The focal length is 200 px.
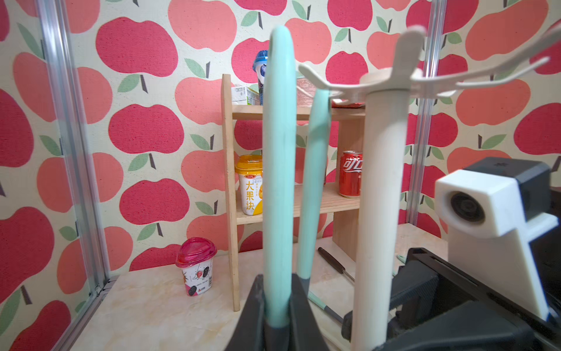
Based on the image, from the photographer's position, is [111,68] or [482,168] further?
[111,68]

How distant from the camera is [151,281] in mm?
543

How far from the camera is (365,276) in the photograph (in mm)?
98

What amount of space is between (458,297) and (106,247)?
2.550 ft

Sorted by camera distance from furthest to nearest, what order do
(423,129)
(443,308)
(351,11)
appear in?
(423,129)
(351,11)
(443,308)

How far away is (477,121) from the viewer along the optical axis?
67.6 cm

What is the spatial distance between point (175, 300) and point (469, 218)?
0.58m

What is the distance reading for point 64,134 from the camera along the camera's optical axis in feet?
1.59

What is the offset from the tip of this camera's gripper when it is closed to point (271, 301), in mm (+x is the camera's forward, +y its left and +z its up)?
(-21, 2, 4)

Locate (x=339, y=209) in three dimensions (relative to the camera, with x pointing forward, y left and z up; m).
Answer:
(0.482, -0.155, -0.086)

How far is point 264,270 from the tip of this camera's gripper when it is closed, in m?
0.02

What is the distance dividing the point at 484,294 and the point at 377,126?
0.13 m

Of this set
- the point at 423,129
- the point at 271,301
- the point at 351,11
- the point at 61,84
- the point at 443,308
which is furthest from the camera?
the point at 423,129

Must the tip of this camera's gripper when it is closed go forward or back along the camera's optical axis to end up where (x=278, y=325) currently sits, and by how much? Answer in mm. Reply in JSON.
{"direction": "back", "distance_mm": 21}

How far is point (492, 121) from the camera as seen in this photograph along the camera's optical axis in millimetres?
641

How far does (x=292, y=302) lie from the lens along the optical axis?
0.249 ft

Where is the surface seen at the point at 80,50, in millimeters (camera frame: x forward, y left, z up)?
(492, 494, 285)

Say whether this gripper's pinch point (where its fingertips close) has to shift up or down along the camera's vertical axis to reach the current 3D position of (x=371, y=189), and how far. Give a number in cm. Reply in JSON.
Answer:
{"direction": "up", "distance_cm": 4.3}

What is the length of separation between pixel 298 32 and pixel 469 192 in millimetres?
714

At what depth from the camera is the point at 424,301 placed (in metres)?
0.14

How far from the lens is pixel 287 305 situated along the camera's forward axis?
7.6 centimetres

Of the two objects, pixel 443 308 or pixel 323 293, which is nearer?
pixel 443 308

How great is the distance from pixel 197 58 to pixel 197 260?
0.52 meters

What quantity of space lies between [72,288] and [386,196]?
0.73 metres

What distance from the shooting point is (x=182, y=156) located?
0.60 meters

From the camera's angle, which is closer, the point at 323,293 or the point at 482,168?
the point at 482,168

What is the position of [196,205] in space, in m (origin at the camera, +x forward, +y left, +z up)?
(0.637, 0.261, -0.102)
